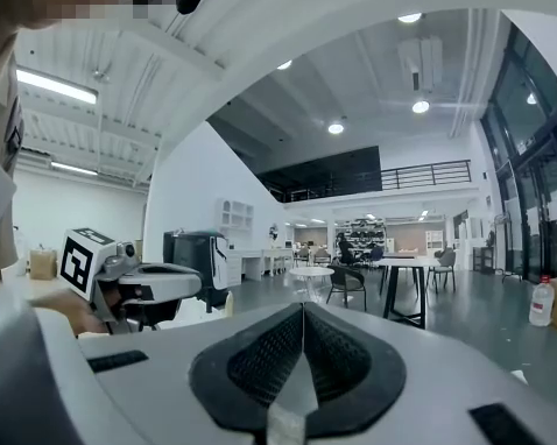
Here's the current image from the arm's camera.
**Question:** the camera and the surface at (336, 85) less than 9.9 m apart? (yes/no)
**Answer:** Yes

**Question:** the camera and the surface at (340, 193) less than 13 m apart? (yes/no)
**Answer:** Yes

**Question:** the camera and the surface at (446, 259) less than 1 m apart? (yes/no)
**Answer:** No

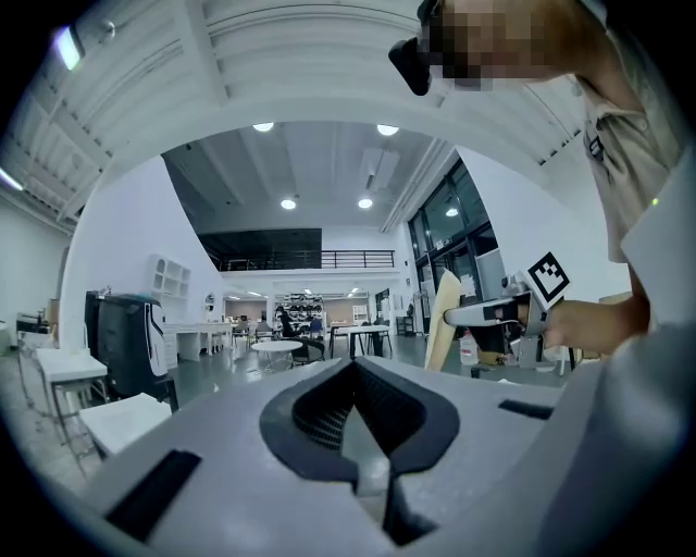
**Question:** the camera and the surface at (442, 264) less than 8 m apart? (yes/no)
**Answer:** Yes

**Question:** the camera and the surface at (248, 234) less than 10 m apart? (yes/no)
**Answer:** Yes

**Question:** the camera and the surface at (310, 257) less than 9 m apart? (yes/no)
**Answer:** Yes

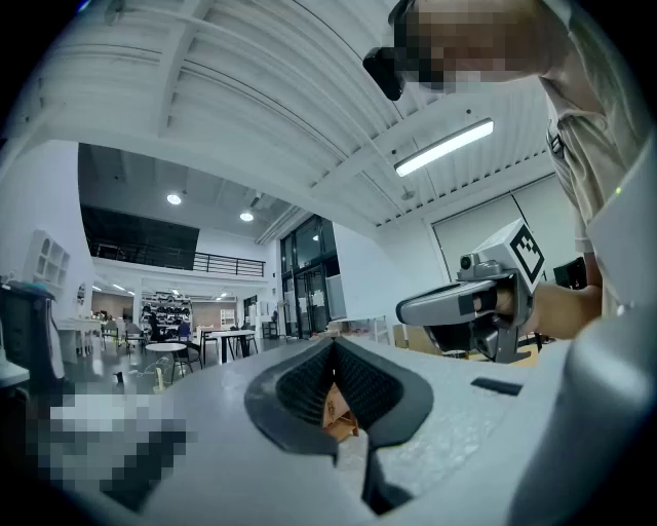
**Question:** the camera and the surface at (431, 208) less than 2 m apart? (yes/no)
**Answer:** No

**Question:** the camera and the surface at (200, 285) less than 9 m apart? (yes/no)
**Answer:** Yes

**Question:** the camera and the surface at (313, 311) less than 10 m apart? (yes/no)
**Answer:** Yes

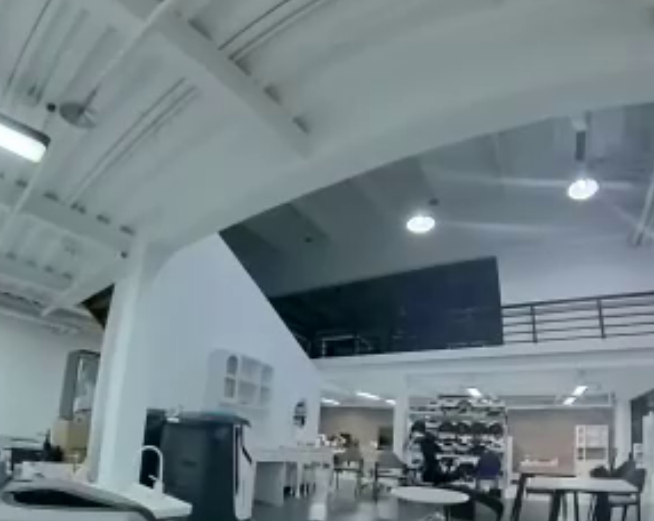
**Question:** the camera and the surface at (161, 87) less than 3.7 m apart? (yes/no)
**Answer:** Yes

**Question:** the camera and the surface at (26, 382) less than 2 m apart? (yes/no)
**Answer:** No

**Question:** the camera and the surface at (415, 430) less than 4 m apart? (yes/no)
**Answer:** No

